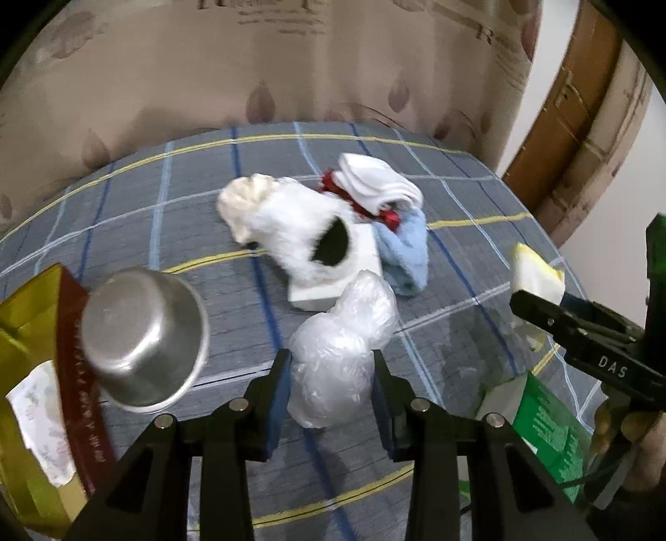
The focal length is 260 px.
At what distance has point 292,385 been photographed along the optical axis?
0.12 meters

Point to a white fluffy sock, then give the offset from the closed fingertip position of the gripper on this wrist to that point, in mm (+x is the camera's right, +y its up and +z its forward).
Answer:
(291, 233), offset (-24, 71, 37)

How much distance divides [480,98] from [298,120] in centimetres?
43.4

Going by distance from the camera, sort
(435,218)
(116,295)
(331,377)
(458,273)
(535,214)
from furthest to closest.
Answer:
(535,214) > (435,218) > (458,273) > (116,295) > (331,377)

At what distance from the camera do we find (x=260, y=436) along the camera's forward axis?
2.54 inches

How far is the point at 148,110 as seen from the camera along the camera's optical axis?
23.7cm

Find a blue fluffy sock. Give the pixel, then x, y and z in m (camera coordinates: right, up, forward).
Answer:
(404, 254), at (0.062, 0.027, 0.203)

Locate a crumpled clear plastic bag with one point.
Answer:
[341, 350]

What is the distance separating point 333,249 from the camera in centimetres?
18.0

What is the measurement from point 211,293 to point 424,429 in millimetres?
194

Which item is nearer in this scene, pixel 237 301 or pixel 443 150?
pixel 237 301

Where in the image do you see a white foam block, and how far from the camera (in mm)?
[329,287], 189 mm

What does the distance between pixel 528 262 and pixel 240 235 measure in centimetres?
25.2

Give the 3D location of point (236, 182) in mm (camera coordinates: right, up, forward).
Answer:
(-95, 108, 236)

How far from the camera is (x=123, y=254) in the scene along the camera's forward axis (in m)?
0.21

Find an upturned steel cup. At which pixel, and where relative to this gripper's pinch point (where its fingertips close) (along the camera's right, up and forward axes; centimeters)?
(142, 337), offset (-12.3, 0.1, 0.3)

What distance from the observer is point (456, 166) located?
0.43 meters

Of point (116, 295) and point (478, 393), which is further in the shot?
point (478, 393)

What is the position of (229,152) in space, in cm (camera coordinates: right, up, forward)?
(-14.5, 19.7, 31.4)

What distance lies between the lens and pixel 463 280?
0.847 ft

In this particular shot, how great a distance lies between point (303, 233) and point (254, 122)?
1.040ft

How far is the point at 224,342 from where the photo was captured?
18.3 centimetres
